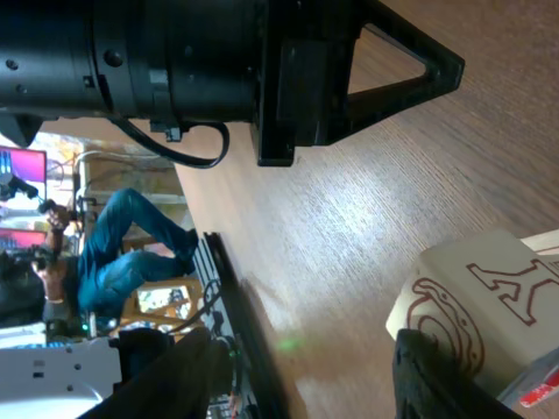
Which is nearer in depth, point (289,122) or point (294,240)?
Answer: Point (289,122)
Which one is farther, camera-wise: point (308,247) or point (402,324)?
Answer: Point (308,247)
What depth would a depth sensor at the camera report for point (44,332)?
Answer: ~1.509 m
quick check: point (330,340) or point (139,174) closer to cam?
Answer: Point (330,340)
Length of the straight line joining point (330,340) and point (308,247)?
Answer: ~0.092 m
Point (44,332) is how far from point (289,122)?
Answer: ~1.723 m
